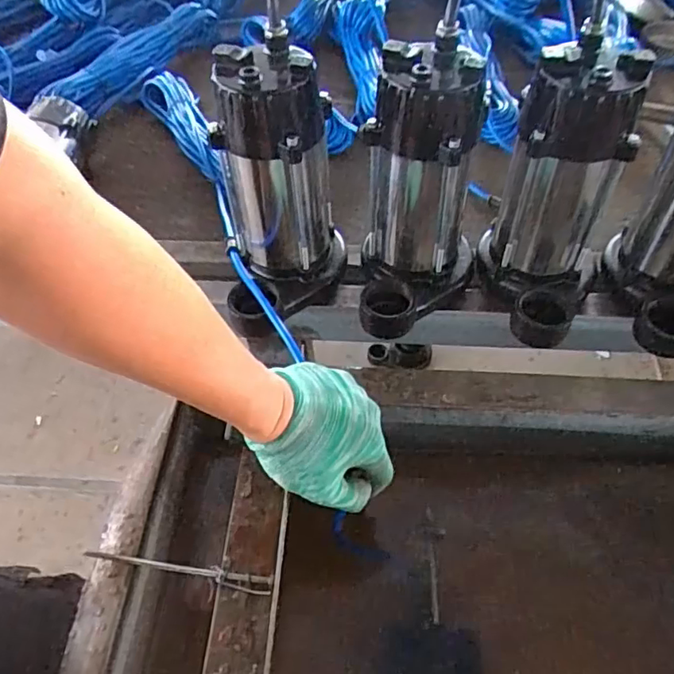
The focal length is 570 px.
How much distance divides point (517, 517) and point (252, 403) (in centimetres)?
33.7

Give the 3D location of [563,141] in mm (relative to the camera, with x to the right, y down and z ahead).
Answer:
(187, -161, 468)

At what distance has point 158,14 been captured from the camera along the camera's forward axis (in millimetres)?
1032

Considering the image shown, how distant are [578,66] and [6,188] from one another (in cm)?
42.8

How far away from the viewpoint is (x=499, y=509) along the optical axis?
588mm

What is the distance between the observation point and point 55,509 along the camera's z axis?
133.9cm

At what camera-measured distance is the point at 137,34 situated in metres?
0.948

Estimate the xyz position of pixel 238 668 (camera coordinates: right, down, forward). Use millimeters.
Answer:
(-70, 236, 403)

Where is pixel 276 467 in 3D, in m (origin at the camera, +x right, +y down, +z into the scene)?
(-0.046, 0.100, 0.434)

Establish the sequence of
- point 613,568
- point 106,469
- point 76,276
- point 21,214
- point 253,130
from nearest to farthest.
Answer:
point 21,214
point 76,276
point 253,130
point 613,568
point 106,469

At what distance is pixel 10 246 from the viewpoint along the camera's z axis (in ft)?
0.791

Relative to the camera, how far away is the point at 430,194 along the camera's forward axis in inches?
20.50

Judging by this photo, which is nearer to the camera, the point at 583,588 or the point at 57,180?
the point at 57,180

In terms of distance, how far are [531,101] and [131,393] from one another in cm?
133.3

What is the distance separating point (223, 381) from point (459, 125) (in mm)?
284

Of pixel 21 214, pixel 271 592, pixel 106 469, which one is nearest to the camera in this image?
pixel 21 214

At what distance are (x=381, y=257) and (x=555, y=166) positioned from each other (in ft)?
0.627

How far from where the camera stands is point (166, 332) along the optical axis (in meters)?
0.315

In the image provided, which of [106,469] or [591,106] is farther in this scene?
[106,469]

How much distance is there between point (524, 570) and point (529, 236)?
33.2 centimetres

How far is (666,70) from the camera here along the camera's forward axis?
927mm

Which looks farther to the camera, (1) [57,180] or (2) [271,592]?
(2) [271,592]

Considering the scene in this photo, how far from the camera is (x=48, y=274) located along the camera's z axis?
0.254 meters
